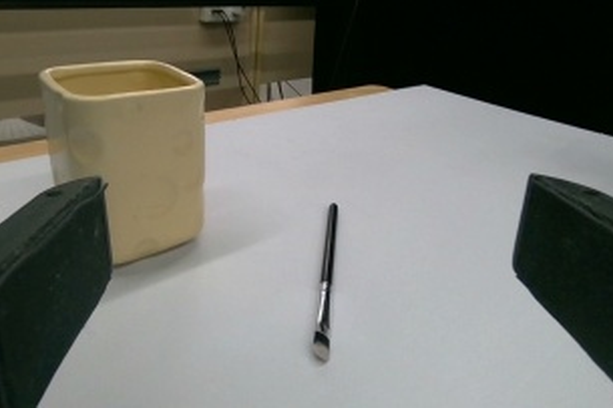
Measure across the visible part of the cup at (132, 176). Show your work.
Physical size ≈ 13.1 cm
Endpoints: (119, 63), (142, 259)
Size in the image = √((142 − 119)² + (259 − 63)²) = 197 px
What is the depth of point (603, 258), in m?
0.071
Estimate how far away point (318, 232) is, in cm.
31.8
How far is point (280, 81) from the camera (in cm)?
196.9
